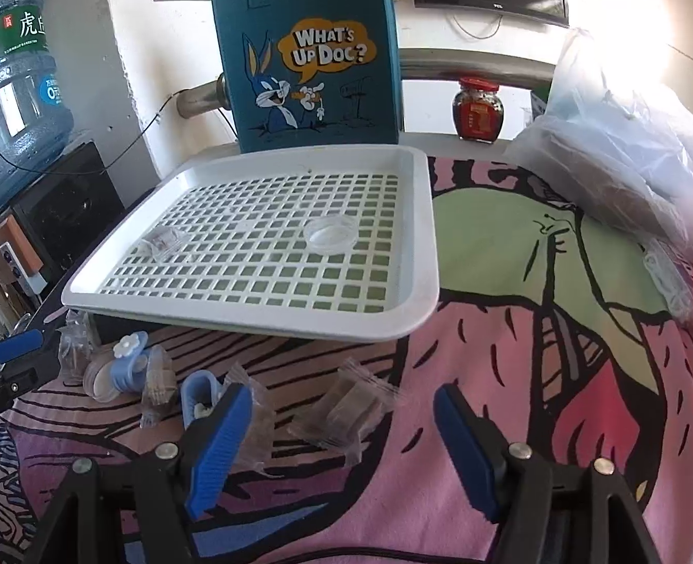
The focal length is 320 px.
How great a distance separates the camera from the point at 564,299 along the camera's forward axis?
0.608ft

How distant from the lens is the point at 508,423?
13.3 centimetres

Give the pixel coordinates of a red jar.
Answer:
(477, 111)

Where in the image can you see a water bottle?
(2, 90)

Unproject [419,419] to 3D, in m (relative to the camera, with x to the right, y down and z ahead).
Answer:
(0.036, 0.068, 0.143)

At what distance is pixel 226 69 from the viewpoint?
1.242ft

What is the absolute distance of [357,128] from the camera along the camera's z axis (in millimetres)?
427

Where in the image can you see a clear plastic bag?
[629,152]

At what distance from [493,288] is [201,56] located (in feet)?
2.485

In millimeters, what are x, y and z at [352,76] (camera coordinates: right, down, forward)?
(9, -293, 381)

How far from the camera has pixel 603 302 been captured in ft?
0.576

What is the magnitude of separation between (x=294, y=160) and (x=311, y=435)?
300 mm

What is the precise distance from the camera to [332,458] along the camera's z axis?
13.3 cm

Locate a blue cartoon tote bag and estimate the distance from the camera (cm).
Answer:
(310,58), 37.6 cm

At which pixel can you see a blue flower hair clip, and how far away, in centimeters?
[130,362], 15.9 centimeters

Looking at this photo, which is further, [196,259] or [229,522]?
[196,259]

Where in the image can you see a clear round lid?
[331, 234]

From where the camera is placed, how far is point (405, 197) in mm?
271

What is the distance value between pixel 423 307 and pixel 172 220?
296 mm

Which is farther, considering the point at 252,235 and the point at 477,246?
the point at 252,235

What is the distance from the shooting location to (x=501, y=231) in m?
0.249

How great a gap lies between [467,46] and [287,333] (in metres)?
1.596
